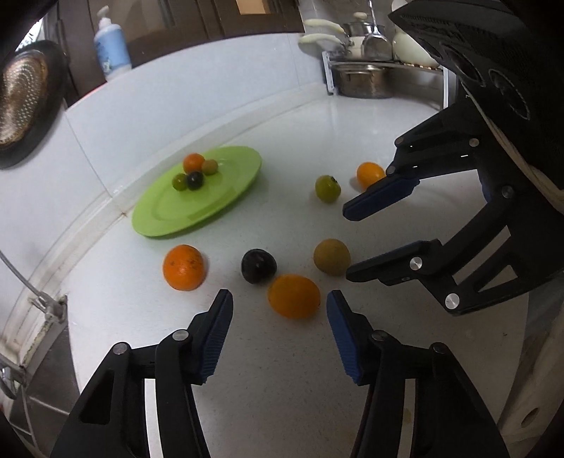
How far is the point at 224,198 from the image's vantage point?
9.97 inches

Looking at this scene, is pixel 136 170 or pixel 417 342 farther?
pixel 136 170

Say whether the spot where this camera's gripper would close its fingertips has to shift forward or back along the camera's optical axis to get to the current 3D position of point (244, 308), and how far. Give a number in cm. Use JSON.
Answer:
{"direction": "forward", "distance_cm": 3.0}

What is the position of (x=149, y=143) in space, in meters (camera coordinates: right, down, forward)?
(-0.249, -0.183, 0.329)

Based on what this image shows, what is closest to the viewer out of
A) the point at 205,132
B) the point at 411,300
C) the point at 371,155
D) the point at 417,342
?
the point at 417,342

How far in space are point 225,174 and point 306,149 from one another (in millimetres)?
134

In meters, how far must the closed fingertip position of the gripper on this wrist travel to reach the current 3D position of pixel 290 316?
0.017

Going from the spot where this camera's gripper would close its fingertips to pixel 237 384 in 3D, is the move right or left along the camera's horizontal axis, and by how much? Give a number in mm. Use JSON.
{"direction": "left", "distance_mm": 28}

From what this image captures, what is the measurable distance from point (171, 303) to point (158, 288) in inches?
1.15

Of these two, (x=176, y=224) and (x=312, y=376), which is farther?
(x=176, y=224)

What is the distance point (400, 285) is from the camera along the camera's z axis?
14.3 cm

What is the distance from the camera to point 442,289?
0.074 meters

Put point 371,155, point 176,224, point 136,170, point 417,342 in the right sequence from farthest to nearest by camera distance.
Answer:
point 136,170 > point 371,155 > point 176,224 > point 417,342

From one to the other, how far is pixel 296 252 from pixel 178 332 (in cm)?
12.9

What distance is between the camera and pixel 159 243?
24.3cm

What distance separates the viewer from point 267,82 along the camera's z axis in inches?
17.85

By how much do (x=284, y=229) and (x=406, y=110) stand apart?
0.512 meters

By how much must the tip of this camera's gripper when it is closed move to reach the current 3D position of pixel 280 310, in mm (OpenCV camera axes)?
(0, 11, 4)

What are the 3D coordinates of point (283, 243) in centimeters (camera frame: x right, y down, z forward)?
(0.4, 0.4, 19.9)

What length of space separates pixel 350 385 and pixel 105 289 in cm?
29.2

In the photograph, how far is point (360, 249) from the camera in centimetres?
17.5

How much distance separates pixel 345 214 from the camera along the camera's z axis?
0.485 ft

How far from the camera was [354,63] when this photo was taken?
458mm

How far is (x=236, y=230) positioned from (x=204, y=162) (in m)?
0.160

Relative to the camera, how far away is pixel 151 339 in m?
0.154

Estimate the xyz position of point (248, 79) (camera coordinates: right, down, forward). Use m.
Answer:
(-0.074, -0.382, 0.413)

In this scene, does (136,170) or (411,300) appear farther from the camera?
(136,170)
